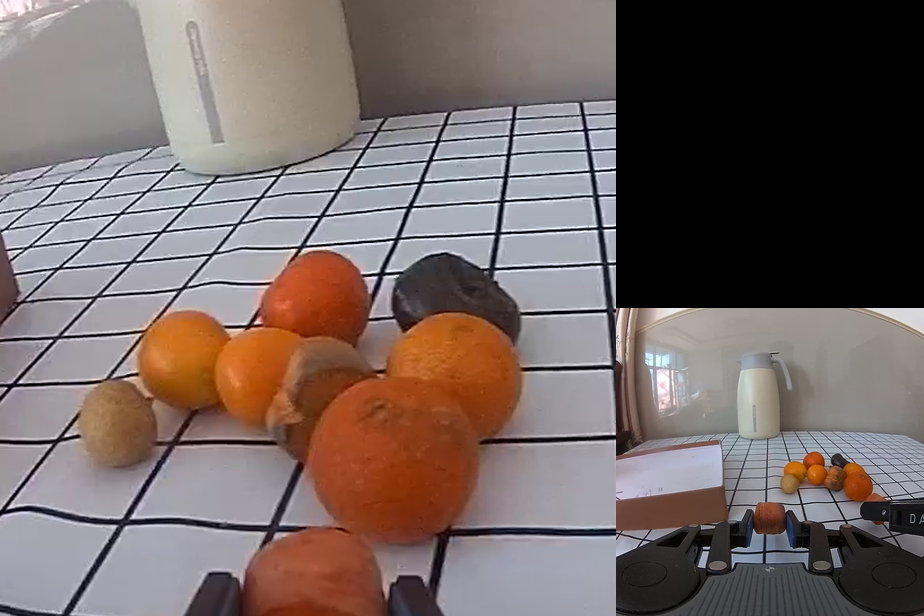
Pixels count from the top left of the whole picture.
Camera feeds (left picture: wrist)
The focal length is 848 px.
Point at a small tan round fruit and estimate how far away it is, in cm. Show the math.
Pixel: (115, 422)
Endpoints: (114, 380), (119, 468)
Apparent size = √((119 − 114)² + (468 − 380)²) = 88 px
Physical size ≈ 2.8 cm
Depth = focal length × physical size / apparent size = 848 × 2.8 / 88 = 27.0 cm
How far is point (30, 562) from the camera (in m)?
0.234
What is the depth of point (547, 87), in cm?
57.4
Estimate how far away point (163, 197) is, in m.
0.527
